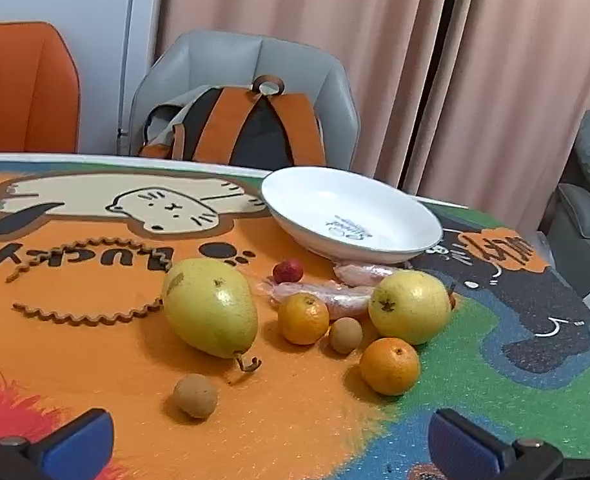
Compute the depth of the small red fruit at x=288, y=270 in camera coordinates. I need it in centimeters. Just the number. 42.0
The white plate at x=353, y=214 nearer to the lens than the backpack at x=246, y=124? Yes
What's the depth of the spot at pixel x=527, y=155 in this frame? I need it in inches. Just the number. 77.0
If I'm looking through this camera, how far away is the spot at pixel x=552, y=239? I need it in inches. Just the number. 80.9
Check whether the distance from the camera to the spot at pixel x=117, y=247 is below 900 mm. Yes
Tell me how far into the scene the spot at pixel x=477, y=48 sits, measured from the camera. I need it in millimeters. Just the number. 1653
